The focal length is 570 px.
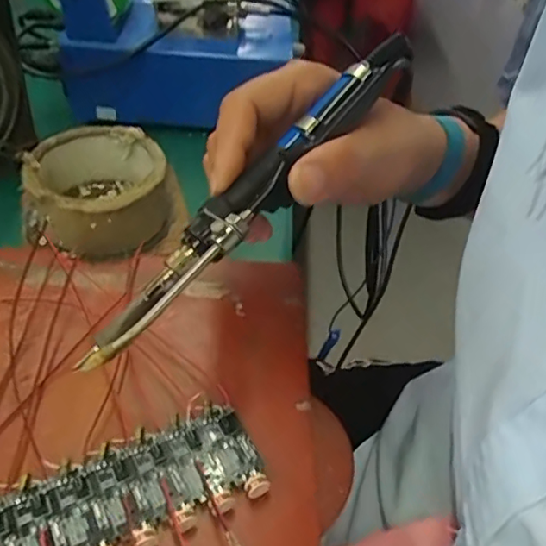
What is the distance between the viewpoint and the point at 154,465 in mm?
234

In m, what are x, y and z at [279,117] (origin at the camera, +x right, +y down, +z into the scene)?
(0.003, -0.072, 0.262)

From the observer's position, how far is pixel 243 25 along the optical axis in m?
0.453

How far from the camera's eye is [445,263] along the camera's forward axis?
0.632 m

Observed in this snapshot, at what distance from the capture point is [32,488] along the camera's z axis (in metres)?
0.224

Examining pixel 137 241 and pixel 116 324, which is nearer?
pixel 116 324

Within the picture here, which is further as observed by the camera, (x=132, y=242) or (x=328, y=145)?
(x=132, y=242)

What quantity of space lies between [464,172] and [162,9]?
10.69 inches

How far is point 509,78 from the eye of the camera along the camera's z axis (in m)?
1.851

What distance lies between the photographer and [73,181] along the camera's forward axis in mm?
403

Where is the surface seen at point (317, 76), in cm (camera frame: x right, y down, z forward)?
(2.1, -9.2, 26.6)

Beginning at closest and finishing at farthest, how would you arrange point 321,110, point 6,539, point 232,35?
point 6,539 → point 321,110 → point 232,35

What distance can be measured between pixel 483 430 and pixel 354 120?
0.476 ft

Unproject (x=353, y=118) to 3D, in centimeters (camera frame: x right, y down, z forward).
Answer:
(3.6, -7.0, 25.7)

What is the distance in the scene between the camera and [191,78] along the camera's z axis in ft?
1.639

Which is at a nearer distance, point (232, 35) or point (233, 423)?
point (233, 423)

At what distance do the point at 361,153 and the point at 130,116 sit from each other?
0.297m

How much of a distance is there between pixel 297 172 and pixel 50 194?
0.180 m

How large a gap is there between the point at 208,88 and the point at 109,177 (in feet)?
0.530

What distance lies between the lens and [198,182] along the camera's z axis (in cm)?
49.9

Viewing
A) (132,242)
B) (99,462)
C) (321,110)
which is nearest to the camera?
(99,462)

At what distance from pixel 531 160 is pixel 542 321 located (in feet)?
0.271

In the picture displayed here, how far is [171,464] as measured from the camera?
236 mm
